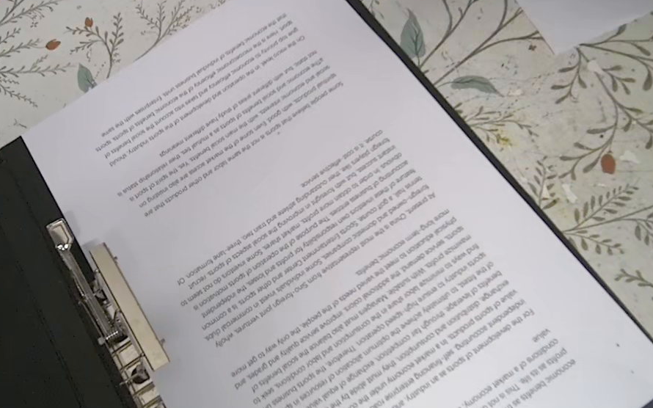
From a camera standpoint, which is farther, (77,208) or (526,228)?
(526,228)

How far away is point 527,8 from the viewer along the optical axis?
1.121 feet

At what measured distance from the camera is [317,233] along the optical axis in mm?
277

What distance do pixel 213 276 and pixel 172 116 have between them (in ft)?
0.321

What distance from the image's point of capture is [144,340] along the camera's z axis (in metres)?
0.225

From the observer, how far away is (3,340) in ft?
0.767

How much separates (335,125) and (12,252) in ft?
0.656

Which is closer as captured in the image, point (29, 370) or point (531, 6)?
point (29, 370)

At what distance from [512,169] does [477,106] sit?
0.039m

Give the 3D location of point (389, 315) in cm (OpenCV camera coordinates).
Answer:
(2.9, 5.5, 26.5)

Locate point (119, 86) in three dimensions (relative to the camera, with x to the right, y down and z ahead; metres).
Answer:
(-0.130, -0.070, 0.297)

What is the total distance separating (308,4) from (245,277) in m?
0.169

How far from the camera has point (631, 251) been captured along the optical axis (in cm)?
29.3

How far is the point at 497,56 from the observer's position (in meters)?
0.328

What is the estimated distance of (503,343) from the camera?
267 mm

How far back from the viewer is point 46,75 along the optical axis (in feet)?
0.979

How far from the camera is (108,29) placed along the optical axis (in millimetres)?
314

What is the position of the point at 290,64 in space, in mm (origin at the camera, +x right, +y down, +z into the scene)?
(-25, -78, 313)

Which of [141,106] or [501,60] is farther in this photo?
[501,60]

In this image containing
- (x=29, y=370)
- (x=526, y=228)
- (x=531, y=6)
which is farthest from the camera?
(x=531, y=6)

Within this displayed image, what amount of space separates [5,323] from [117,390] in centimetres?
7.5

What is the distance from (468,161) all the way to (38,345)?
0.254 meters

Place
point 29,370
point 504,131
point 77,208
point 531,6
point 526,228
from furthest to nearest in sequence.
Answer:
point 531,6 > point 504,131 > point 526,228 > point 77,208 > point 29,370
